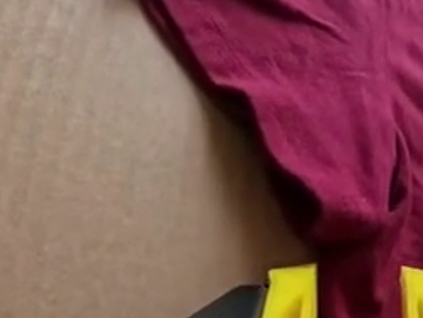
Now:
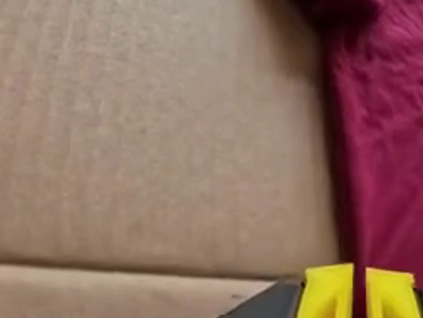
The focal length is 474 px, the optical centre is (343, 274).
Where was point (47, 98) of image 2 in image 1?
out of view
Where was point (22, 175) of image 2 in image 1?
out of view
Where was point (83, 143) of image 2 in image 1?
out of view
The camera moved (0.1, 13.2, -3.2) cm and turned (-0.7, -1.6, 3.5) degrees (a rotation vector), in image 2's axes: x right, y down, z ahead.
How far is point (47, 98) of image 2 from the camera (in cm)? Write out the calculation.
Same point in image 1: out of view, so can't triangulate
Estimated depth ≈ 17.3 cm
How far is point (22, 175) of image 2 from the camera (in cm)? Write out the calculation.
Same point in image 1: out of view, so can't triangulate
Estimated depth ≈ 16.2 cm
